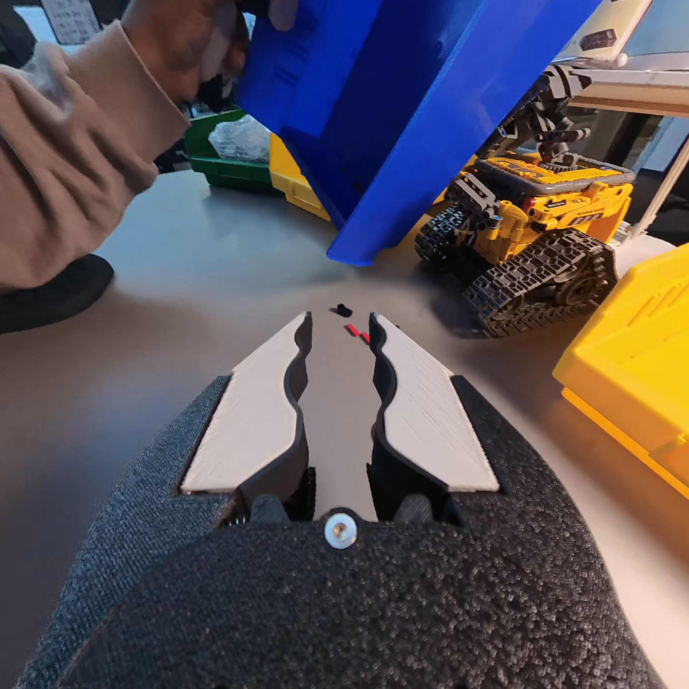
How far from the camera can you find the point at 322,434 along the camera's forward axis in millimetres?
199

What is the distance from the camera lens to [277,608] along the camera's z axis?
0.140ft

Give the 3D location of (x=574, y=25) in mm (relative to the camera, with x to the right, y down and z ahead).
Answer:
(129, -178, 162)

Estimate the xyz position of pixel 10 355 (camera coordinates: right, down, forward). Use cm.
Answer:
(-29.7, 1.0, 25.8)

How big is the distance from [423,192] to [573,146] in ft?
8.425

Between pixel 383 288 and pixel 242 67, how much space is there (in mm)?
247

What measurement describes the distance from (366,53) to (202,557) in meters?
0.398

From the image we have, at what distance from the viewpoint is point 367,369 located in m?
0.239

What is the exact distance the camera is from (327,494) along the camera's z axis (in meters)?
0.173

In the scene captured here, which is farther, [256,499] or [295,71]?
[295,71]

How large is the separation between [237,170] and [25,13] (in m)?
2.584

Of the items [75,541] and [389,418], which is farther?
[75,541]

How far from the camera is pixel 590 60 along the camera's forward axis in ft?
0.901

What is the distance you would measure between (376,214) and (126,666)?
0.240 meters

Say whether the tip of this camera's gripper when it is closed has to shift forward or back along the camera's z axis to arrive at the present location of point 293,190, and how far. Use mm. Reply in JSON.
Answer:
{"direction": "forward", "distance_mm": 291}

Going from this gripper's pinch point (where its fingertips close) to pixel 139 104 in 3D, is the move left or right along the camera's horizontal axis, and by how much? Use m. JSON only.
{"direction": "left", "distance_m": 0.169}

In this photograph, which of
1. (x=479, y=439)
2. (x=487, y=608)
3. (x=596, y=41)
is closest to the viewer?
(x=487, y=608)

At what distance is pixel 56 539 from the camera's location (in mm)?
159

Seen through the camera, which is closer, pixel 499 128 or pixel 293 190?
pixel 499 128

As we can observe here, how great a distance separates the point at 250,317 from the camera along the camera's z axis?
0.953 feet

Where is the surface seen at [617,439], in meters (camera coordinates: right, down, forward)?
(0.179, 0.063, 0.190)

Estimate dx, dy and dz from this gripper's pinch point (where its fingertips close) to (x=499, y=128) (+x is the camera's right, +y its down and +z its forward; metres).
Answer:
(0.121, -0.154, 0.073)

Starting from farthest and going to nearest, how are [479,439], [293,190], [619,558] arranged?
[293,190] → [619,558] → [479,439]

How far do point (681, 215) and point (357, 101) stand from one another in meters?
2.175

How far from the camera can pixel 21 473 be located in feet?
0.604

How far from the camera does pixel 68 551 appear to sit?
0.509 feet

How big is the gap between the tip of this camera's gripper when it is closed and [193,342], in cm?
18.0
